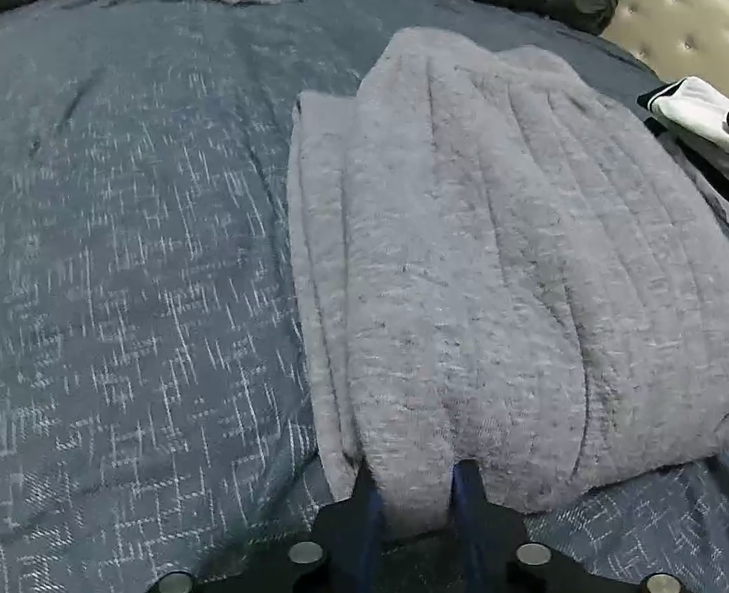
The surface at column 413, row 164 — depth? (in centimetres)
About 16.8 centimetres from the camera.
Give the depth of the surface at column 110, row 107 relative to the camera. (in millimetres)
Roughly 259 millimetres.
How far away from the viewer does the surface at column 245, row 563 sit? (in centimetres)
The depth is 11.3 centimetres.
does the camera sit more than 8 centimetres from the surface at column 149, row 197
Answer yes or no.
yes
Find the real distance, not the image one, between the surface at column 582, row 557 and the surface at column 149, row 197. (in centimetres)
Best guess: 25.5 centimetres.
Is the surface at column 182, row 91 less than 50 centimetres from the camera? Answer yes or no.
yes
